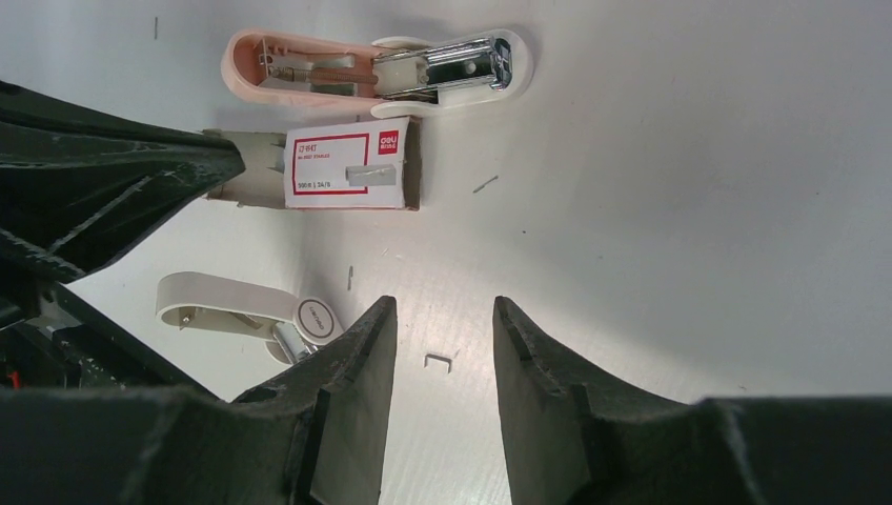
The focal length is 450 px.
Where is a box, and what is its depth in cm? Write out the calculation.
Position in the image: (348, 163)
Opposite edges: (313, 127), (313, 207)
Apparent size = 207 − 127 = 80 px
True size ≈ 3.7 cm
Depth = focal length × true size ÷ apparent size = 450 × 3.7 ÷ 80 = 20.8 cm
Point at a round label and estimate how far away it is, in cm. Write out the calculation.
Position in the image: (317, 321)
Opposite edges: (315, 301), (315, 337)
Apparent size = 337 − 301 = 36 px
True size ≈ 1.8 cm
Depth = focal length × true size ÷ apparent size = 450 × 1.8 ÷ 36 = 22.5 cm
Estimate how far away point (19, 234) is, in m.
0.16
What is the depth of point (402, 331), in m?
0.21
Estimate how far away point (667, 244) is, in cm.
16.1
